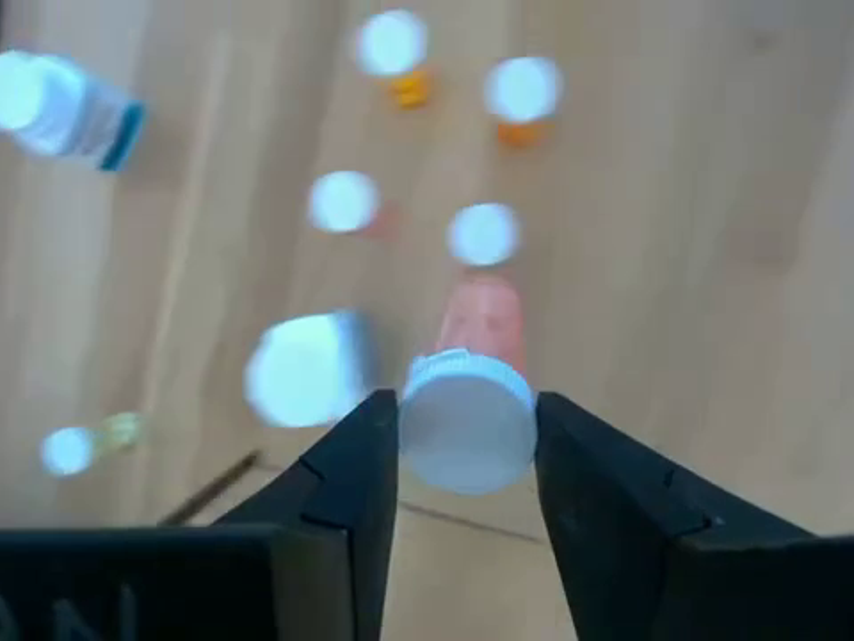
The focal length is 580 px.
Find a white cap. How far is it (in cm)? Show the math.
Pixel: (467, 417)
Edge pixels: (467, 351), (467, 494)
Size in the image = 494 - 351 = 143 px
True size ≈ 2.6 cm
Depth = focal length * true size / size in the image = 580 * 2.6 / 143 = 10.5 cm
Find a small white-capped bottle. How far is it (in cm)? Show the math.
Pixel: (66, 114)
Edge pixels: (33, 151), (76, 65)
Size in the image = sqrt((76 - 33)^2 + (151 - 65)^2) = 96 px
True size ≈ 5.3 cm
Depth = focal length * true size / size in the image = 580 * 5.3 / 96 = 32.0 cm
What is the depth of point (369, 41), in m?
0.247
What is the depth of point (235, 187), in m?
0.370
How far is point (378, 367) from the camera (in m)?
0.321
